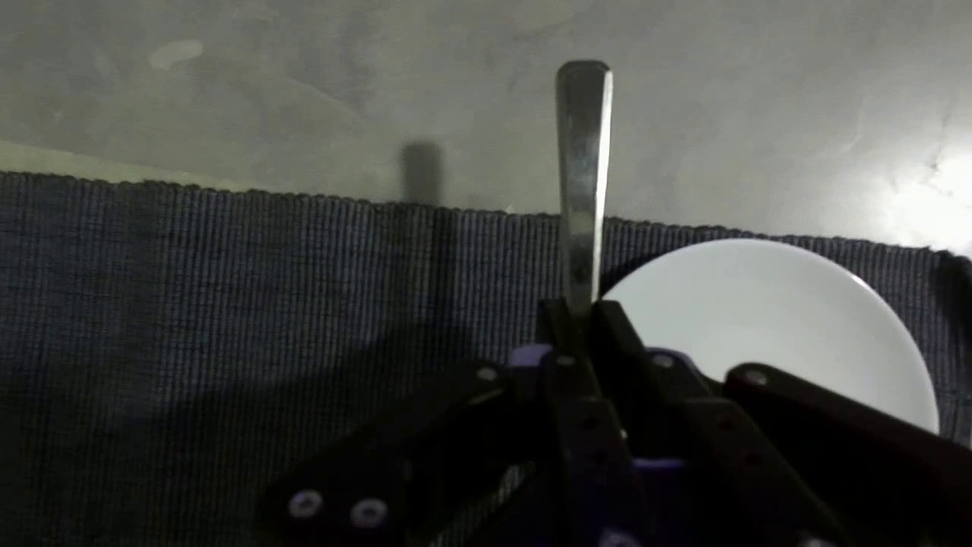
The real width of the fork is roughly 1.3cm.
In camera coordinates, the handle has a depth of 16.2cm.
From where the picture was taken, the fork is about 16.3cm away.
